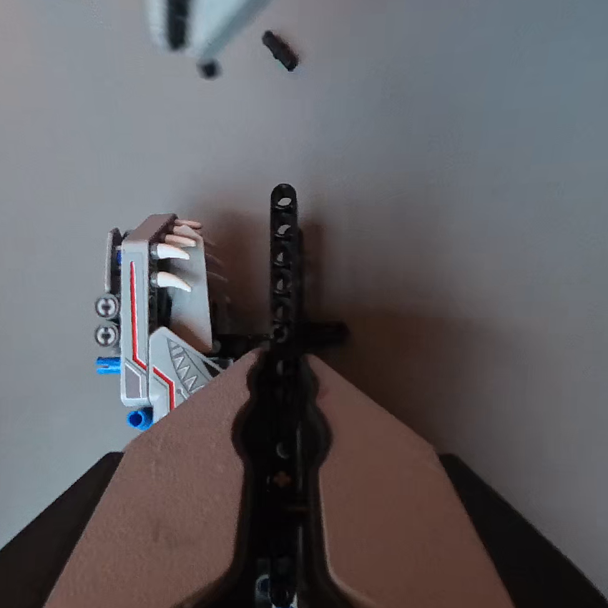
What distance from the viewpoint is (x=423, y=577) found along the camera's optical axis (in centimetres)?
6.6

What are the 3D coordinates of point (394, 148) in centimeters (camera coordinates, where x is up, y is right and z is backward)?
(5.5, 3.4, -20.9)

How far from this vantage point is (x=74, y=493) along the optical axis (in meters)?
0.080

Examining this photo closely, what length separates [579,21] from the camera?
21.5 centimetres

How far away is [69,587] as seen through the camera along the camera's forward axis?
2.45 inches

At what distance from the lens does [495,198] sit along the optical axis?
202 mm

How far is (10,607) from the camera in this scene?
0.193 feet

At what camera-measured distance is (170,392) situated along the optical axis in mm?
134

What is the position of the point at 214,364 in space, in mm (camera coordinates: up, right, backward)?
(-18, -25, -138)

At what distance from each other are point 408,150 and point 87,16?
0.143m

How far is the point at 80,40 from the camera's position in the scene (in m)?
0.228

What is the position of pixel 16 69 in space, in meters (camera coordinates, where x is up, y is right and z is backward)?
(0.092, -0.120, -0.227)

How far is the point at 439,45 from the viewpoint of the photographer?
21.7cm

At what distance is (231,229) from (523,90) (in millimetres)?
120
